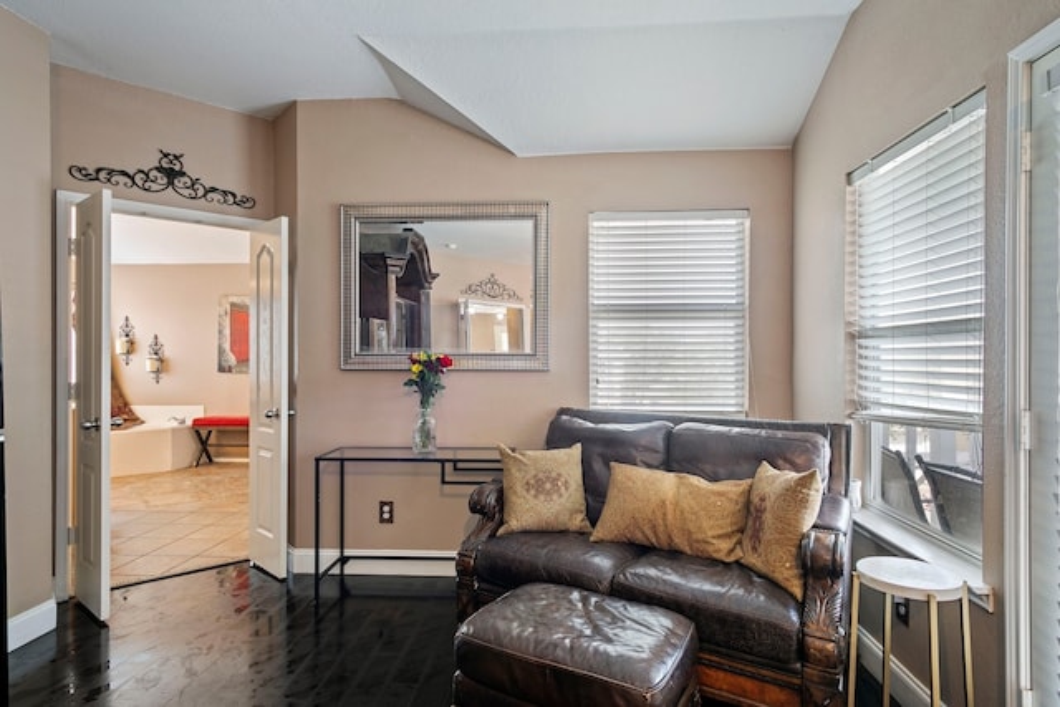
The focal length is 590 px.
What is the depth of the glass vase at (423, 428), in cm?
333.4
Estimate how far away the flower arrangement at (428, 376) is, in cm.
329.7
